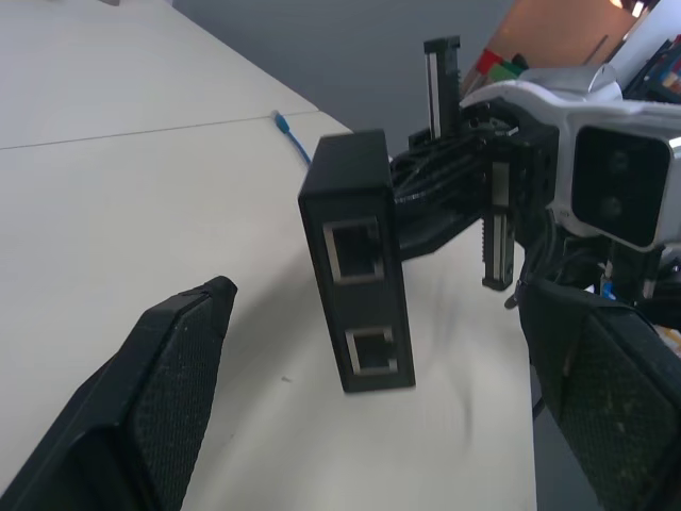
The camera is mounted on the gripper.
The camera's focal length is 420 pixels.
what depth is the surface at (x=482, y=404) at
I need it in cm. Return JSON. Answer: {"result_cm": 29.3}
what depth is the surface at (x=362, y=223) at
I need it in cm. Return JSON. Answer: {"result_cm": 9.6}
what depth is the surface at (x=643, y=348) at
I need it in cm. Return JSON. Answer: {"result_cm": 6.4}
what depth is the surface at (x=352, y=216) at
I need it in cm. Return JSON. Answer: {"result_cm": 9.5}
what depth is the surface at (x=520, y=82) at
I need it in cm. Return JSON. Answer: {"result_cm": 18.8}
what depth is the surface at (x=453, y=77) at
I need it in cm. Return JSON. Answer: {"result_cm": 16.9}
